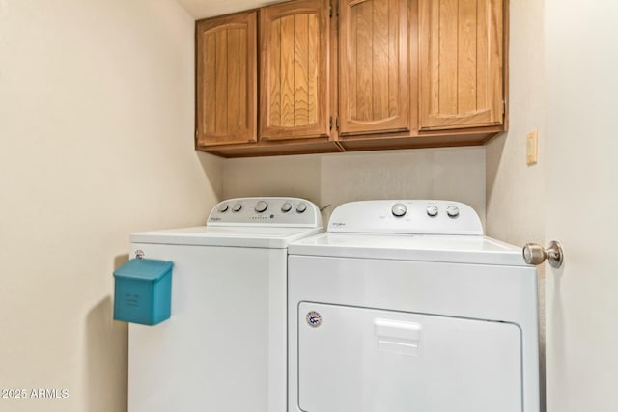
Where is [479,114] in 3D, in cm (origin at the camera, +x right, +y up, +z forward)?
(73, 40, 128)

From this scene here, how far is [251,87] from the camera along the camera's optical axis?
1.57 metres

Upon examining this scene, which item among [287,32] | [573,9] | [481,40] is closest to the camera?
[573,9]

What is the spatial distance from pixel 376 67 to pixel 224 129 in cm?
86

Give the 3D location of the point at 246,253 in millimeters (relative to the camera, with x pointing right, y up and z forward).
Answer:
(-221, -168, 1051)

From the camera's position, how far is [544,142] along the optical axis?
32.7 inches

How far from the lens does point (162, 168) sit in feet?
4.84

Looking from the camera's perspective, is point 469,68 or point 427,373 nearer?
point 427,373

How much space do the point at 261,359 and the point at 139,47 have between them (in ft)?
4.69

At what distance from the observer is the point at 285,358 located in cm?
102

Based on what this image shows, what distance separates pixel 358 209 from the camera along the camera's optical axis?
1573 millimetres

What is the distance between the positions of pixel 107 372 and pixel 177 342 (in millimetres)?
369

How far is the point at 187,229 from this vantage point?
1490 mm

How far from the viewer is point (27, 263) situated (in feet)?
3.06

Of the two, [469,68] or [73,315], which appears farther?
[469,68]

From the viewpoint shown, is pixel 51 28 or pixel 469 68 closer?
pixel 51 28

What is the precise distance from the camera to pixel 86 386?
3.67ft

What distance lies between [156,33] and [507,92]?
5.35 ft

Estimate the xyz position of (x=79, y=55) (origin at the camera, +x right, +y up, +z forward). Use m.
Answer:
(-0.84, 0.55, 1.09)

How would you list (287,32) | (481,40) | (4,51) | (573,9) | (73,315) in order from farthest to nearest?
(287,32), (481,40), (73,315), (4,51), (573,9)

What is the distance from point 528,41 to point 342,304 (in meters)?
1.13

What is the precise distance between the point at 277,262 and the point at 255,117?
889mm

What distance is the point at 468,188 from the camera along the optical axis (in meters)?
1.59
